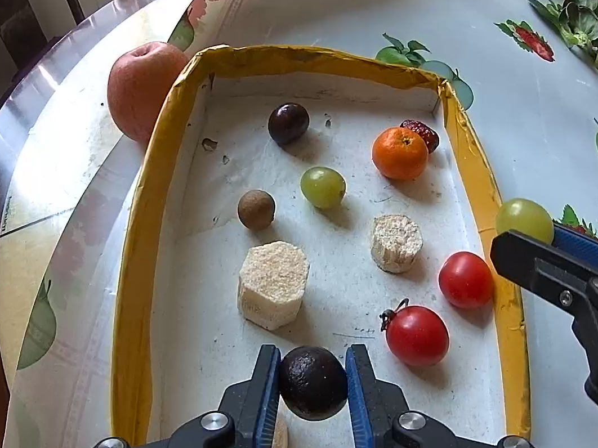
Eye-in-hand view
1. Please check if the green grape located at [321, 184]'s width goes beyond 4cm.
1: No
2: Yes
1
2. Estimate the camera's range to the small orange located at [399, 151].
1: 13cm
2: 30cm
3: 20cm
3
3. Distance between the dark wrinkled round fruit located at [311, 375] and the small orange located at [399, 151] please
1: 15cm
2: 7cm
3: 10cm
1
